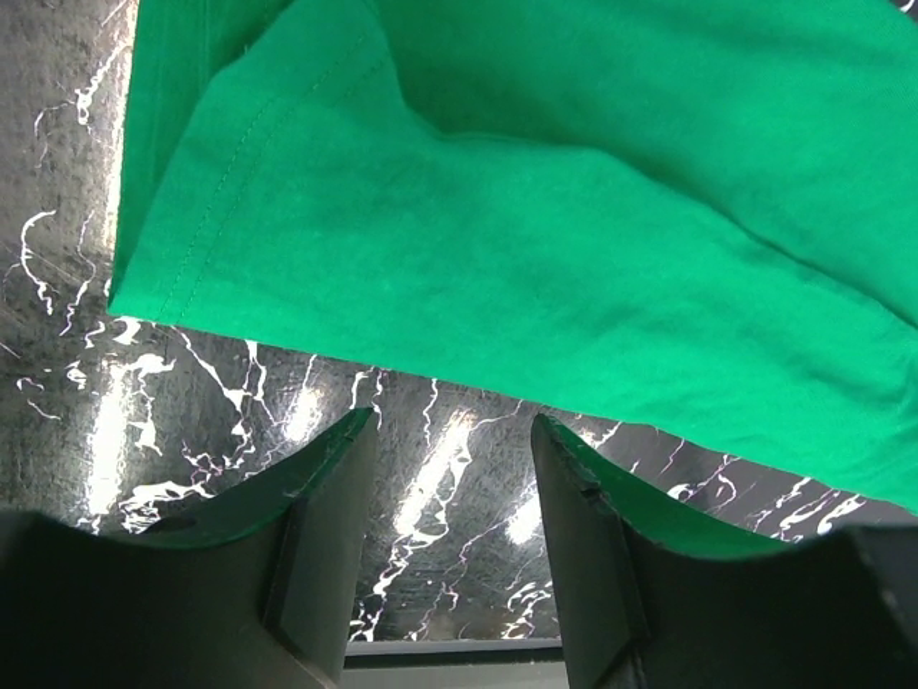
The green hem at pixel (431, 359) is positioned to the gripper's left.
The camera depth at the green hem at pixel (431, 359) is 8.6 inches.
